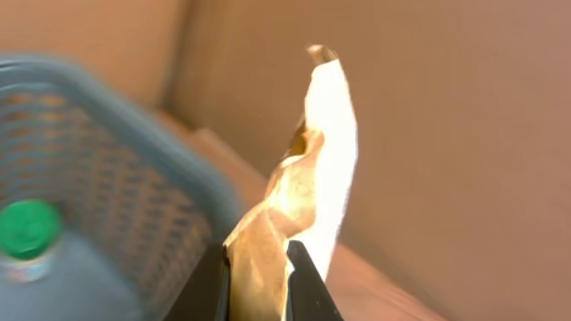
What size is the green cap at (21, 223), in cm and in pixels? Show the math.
Physical span ~ 7.0 cm
Opposite edges: (4, 207), (47, 249)
Apparent span = sqrt((47 - 4)**2 + (249 - 207)**2) = 60 px
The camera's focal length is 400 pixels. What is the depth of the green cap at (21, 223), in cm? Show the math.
Depth = focal length * physical span / apparent span = 400 * 7.0 / 60 = 46.7 cm
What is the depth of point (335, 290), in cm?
61.8
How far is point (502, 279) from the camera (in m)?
0.56
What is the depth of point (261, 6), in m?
0.61
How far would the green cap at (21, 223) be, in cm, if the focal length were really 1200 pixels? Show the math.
Depth = focal length * physical span / apparent span = 1200 * 7.0 / 60 = 140.0 cm
